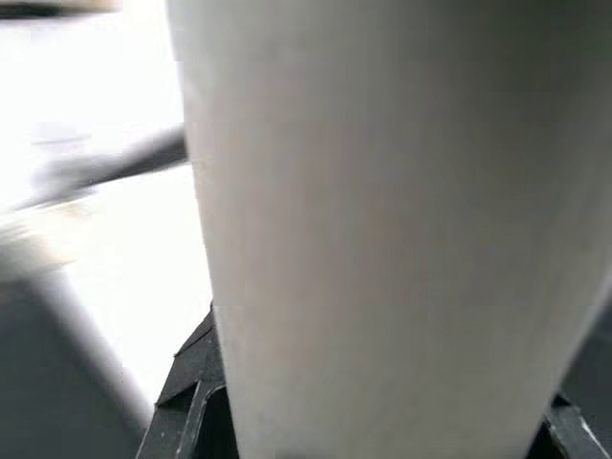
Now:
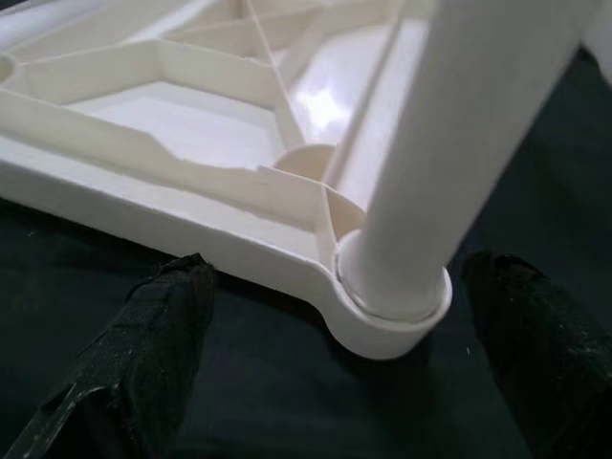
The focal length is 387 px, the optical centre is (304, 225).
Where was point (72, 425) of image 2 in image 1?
on the gripper
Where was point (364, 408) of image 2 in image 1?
out of view
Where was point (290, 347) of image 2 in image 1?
out of view
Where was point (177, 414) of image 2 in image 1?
on the gripper
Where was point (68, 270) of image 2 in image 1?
out of view
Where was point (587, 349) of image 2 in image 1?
on the gripper
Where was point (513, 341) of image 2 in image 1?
on the gripper
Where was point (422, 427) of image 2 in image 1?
out of view
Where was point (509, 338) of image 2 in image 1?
on the gripper
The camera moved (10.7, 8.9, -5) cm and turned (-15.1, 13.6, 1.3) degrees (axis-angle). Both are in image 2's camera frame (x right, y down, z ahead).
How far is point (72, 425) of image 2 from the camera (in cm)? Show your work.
Same point in image 1: it moves with the camera, so can't triangulate
Depth by eye ~ 5.5 cm
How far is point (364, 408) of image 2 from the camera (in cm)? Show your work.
Same point in image 1: out of view, so can't triangulate
Depth by eye ~ 14.5 cm
